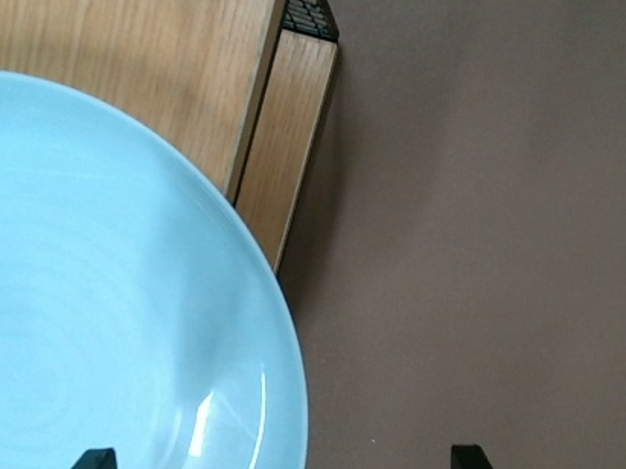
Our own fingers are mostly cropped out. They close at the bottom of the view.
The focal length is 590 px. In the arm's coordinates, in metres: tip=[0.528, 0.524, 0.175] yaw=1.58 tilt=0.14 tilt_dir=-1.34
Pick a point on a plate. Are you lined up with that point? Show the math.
Plate: at (51, 291)
Going straight down, the gripper lands at: (284, 459)
Gap right in the image ≈ -0.072 m
Gap up in the image ≈ 0.044 m
Image right, in the arm's axes = (cos(yaw), sin(yaw)) = (cos(1.58), sin(1.58)) = (-0.009, 1.000)
Image up, in the arm's axes = (-sin(yaw), cos(yaw)) = (-1.000, -0.009)
Move = gap right · image right + gap up · image up = -0.072 · (-0.009, 1.000) + 0.044 · (-1.000, -0.009) = (-0.043, -0.072) m
Target = tip + move = (0.528, 0.524) + (-0.043, -0.072) = (0.485, 0.452) m
Length of the move = √((-0.043)² + (-0.072)²) = 0.084 m
Lined up (within 0.02 m)? 0.084 ≥ 0.02, so no
